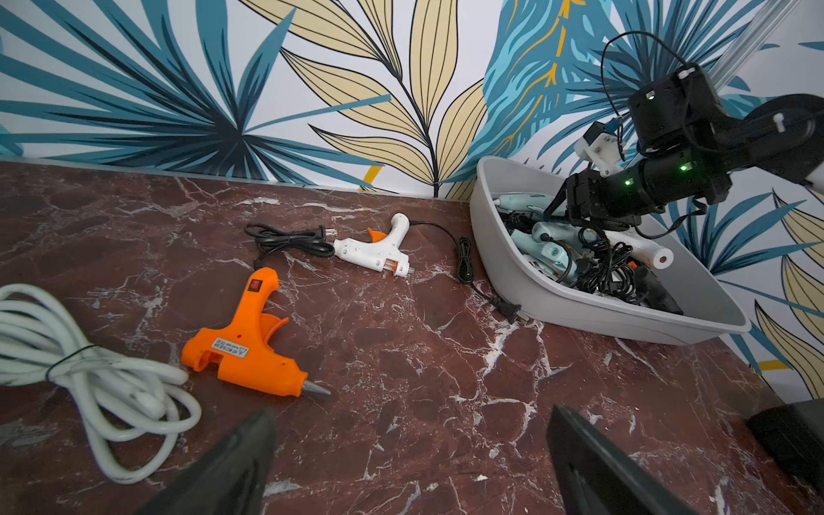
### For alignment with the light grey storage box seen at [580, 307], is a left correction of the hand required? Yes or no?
no

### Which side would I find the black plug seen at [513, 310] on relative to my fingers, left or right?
right

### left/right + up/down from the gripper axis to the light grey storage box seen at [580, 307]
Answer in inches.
right 8.8 in, down 5.6 in

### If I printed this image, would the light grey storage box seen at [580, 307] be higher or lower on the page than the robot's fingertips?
higher

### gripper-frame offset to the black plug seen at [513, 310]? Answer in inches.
right 5.6 in, down 6.3 in, forward 10.6 in

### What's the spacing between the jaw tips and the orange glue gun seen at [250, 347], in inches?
8.6 in

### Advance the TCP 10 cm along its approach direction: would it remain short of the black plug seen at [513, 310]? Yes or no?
yes

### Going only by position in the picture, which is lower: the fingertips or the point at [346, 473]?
the point at [346, 473]

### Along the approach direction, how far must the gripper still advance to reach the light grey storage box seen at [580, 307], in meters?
0.250 m

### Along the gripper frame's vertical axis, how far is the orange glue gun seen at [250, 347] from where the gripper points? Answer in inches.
down 3.8 in

